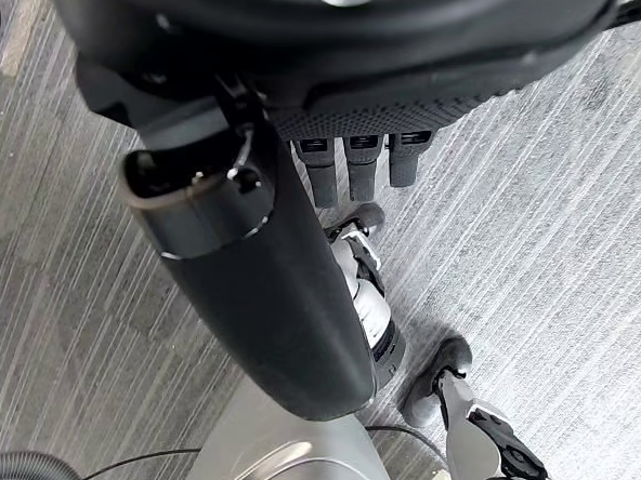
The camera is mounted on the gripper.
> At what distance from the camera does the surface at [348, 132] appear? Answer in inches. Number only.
3.2
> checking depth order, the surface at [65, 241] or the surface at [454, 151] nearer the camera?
surface at [454, 151]
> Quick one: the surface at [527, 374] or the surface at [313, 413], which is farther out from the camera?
surface at [527, 374]
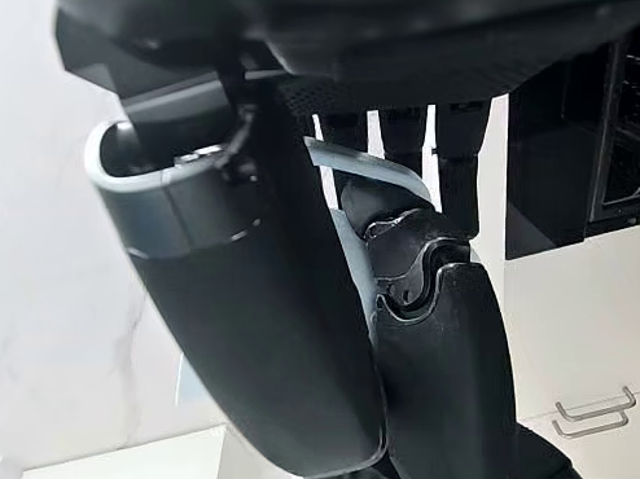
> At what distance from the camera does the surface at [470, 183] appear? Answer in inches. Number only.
5.2
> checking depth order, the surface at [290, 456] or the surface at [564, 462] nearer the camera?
surface at [290, 456]
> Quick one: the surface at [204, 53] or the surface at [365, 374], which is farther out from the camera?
surface at [365, 374]
